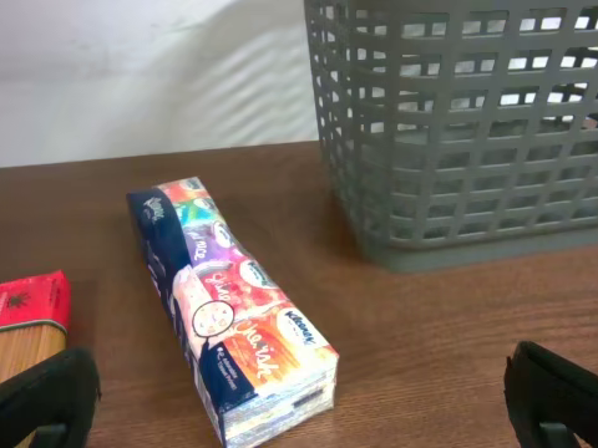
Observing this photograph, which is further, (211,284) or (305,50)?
(305,50)

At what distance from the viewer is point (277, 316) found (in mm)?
253

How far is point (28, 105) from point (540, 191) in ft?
2.039

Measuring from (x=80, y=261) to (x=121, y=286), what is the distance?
66mm

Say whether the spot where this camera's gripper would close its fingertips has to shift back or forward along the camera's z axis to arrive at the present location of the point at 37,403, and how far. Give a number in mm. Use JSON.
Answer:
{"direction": "back", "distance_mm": 22}

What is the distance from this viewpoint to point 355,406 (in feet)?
0.870

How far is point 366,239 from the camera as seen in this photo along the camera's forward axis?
0.378m

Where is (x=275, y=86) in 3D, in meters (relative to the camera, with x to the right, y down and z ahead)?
(-0.033, -0.197, 0.582)

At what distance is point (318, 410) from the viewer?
0.252 m

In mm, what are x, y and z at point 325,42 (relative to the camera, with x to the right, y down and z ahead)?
(22, -150, 334)

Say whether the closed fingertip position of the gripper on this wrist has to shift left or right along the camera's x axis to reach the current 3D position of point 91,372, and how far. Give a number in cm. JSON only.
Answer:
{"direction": "left", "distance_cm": 4.9}

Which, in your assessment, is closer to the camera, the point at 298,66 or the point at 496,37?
the point at 496,37

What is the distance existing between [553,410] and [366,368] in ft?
0.720

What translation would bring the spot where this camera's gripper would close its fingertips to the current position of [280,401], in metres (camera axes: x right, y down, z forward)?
(-0.012, 0.065, 0.130)

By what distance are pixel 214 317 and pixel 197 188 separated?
0.179 meters

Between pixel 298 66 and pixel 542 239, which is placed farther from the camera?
pixel 298 66

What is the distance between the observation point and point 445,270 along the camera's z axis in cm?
37.1

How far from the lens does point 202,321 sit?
0.251 m

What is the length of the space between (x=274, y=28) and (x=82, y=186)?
32.8 cm

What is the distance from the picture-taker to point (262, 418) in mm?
226

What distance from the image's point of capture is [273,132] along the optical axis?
2.034 ft

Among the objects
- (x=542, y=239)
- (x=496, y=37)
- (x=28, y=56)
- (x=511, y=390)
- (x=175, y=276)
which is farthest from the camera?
(x=28, y=56)

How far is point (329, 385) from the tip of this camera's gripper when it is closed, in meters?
0.162

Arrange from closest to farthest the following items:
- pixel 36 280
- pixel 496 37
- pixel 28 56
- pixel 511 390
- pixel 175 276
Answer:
pixel 511 390 < pixel 496 37 < pixel 175 276 < pixel 36 280 < pixel 28 56

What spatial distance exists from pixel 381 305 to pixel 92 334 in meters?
0.234

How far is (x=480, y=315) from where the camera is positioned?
32.5 centimetres

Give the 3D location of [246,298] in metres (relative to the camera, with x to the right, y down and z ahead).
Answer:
(-0.034, 0.048, 0.263)
